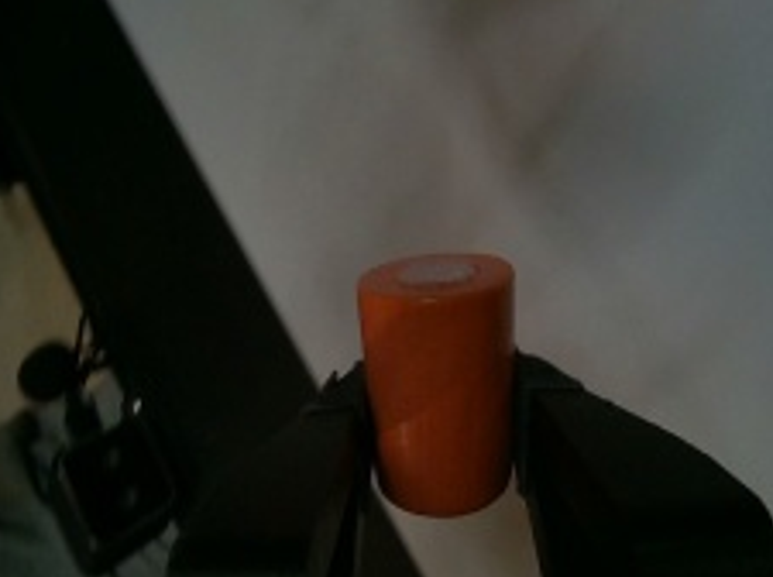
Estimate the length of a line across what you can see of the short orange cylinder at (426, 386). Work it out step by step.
Physical span ≈ 2.8 cm
Edges: (369, 386), (510, 386)
Apparent span = 510 − 369 = 141 px
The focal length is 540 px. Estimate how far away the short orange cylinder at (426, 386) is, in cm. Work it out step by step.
Distance = focal length × physical span / apparent span = 540 × 2.8 / 141 = 10.7 cm
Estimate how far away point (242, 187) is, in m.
0.238
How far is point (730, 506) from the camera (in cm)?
7.5
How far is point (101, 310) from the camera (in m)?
0.291
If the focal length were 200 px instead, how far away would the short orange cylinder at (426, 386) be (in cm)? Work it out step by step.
Distance = focal length × physical span / apparent span = 200 × 2.8 / 141 = 4.0 cm
